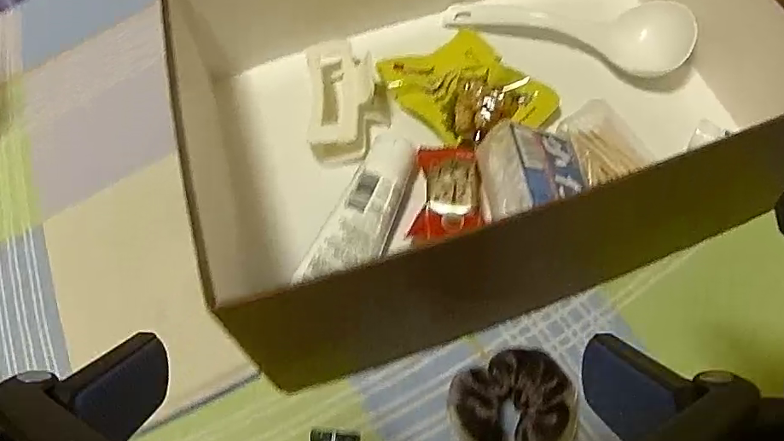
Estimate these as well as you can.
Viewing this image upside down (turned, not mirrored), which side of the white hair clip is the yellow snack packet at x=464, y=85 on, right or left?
left
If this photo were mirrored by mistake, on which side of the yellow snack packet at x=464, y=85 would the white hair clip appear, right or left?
right
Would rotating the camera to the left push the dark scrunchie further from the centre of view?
yes
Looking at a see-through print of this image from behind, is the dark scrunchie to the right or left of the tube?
left
